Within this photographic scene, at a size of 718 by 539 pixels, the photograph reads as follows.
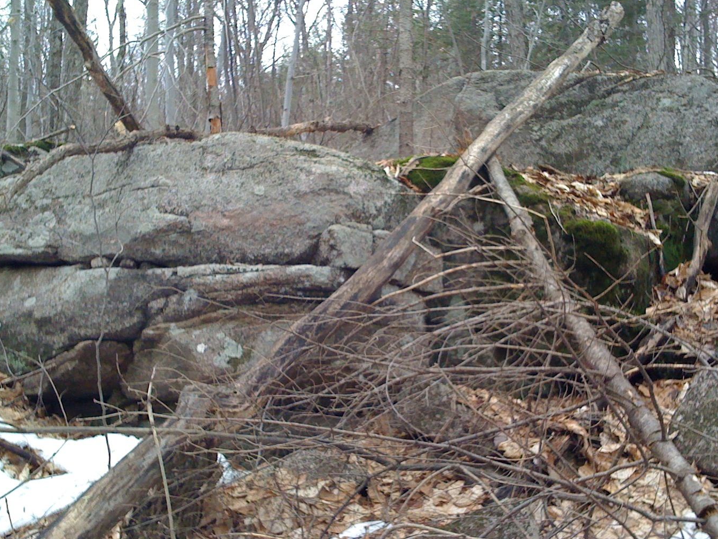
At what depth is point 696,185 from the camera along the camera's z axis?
629 cm

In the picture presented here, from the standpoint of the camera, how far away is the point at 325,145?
29.5 feet

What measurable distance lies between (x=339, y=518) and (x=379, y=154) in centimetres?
485

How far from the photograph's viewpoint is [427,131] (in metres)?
8.14

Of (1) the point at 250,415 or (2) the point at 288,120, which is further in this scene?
(2) the point at 288,120

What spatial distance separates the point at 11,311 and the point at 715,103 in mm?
6624

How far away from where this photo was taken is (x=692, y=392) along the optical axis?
401cm

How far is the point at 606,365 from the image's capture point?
3414 millimetres

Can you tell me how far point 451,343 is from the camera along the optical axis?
495 cm

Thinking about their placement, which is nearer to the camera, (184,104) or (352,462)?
(352,462)

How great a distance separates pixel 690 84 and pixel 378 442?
531 centimetres

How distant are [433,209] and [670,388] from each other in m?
2.03

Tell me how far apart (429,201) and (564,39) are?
11.5 metres

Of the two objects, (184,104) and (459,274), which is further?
(184,104)

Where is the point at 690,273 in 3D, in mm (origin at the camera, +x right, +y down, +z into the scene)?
(2643, 34, 5621)

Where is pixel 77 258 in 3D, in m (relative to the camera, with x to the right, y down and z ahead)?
(-2.13, -0.08, 5.44)

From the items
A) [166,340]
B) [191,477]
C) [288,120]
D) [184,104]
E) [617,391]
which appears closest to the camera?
[617,391]

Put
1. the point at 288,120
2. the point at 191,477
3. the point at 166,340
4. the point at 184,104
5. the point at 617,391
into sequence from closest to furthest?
the point at 617,391 → the point at 191,477 → the point at 166,340 → the point at 288,120 → the point at 184,104

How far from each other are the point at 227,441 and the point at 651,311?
312 centimetres

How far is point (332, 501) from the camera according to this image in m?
3.84

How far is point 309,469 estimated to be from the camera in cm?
412

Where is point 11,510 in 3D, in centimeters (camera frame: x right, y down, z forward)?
(-203, 141, 416)

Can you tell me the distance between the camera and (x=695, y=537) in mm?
3145
